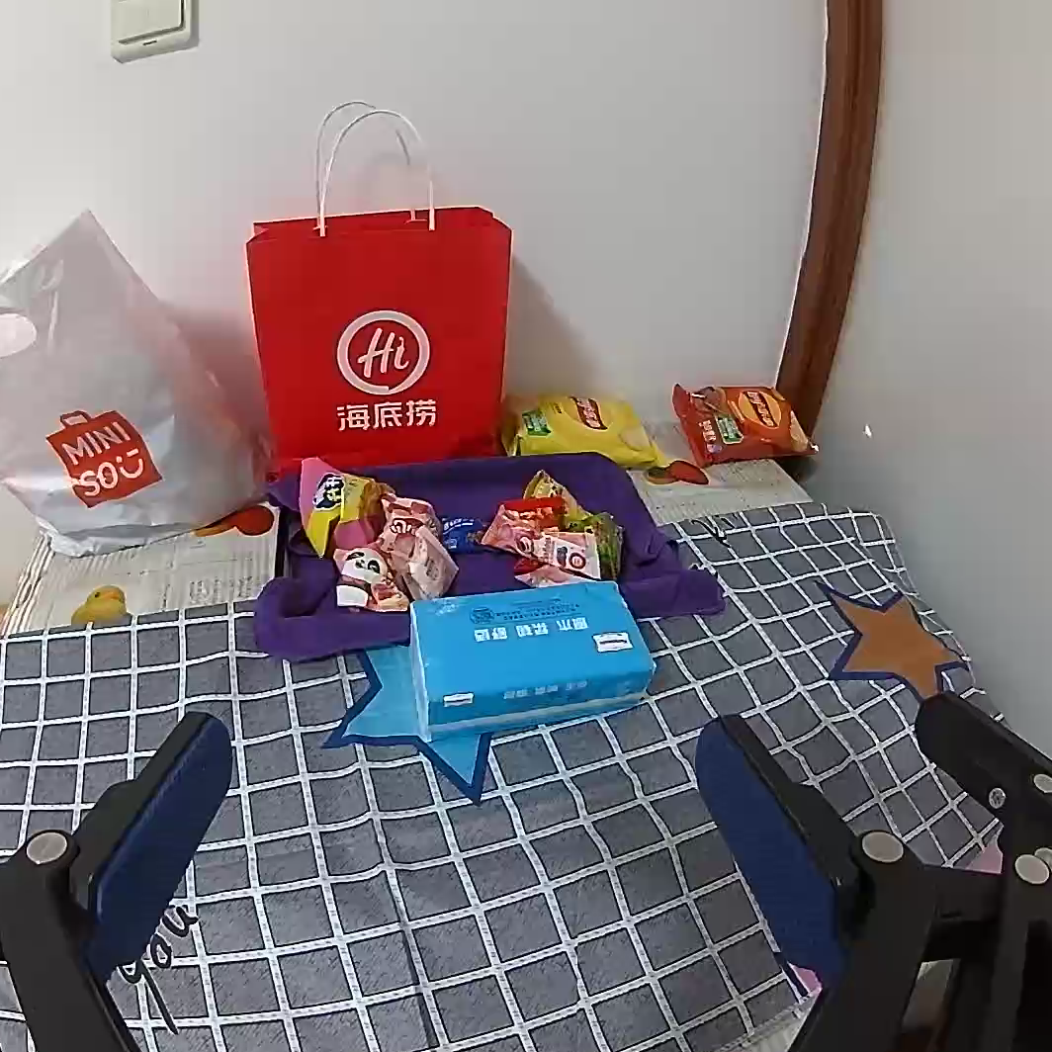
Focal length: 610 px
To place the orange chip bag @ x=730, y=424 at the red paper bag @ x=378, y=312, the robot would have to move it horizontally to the left in the image.
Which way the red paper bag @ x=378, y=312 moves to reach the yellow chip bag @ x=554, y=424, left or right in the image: right.
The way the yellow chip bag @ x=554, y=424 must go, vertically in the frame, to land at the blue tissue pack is down.
